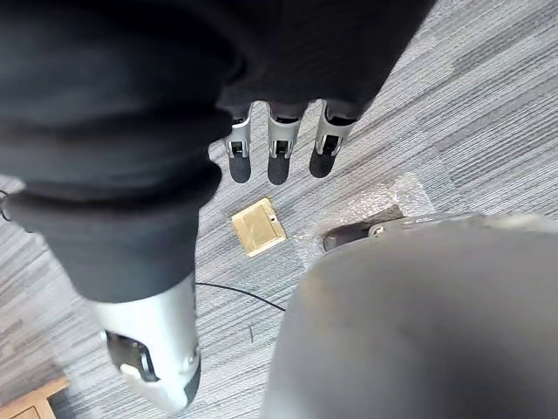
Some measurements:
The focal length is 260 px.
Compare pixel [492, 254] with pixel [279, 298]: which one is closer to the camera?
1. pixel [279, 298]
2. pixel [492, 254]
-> 2
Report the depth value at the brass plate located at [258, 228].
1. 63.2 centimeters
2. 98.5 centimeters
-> 1
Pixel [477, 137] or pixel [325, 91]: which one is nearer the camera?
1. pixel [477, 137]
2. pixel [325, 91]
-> 2
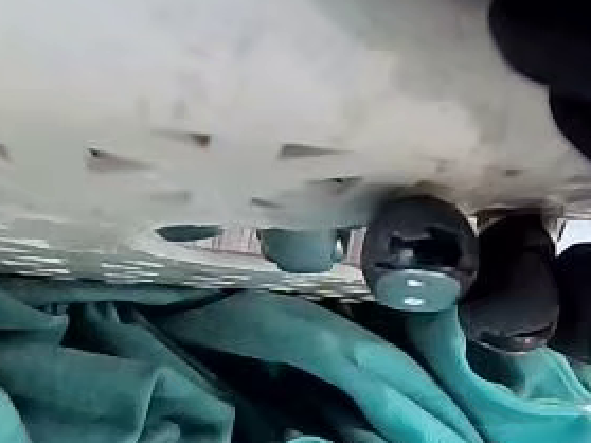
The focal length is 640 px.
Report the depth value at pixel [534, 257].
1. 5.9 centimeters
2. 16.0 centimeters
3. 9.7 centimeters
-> 3
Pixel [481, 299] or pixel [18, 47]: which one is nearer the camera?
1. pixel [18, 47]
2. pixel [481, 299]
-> 1
